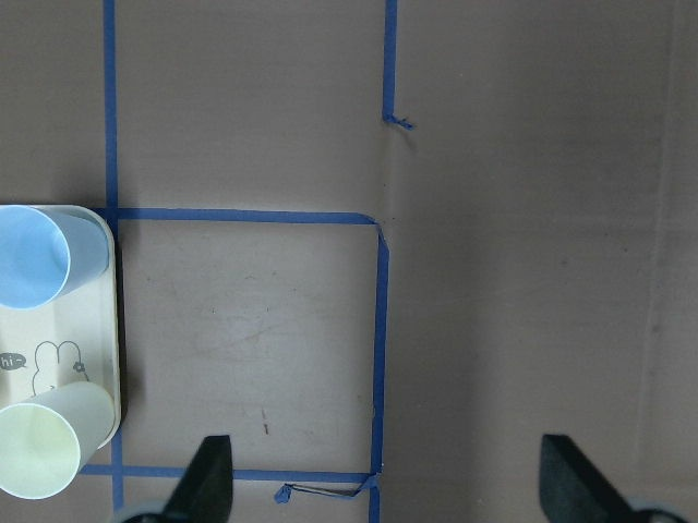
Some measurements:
Prompt: What's the camera depth reading for the point at (x=325, y=64) in meters?
Response: 0.431

Prompt: What's the camera depth reading for the point at (x=618, y=286) in meters?
Response: 0.446

Prompt: What's the camera depth reading for the point at (x=459, y=61) in meters?
Response: 0.429

Prompt: What's the camera depth reading for the point at (x=508, y=417) in meters?
Response: 0.459

Prompt: What's the camera depth reading for the point at (x=592, y=329) in meters?
Response: 0.450

Prompt: What's the camera depth reading for the point at (x=44, y=21) in meters?
Response: 0.431

Prompt: Does the point at (x=345, y=184) sit beyond the 0.85 m mark from the camera?
Response: No.

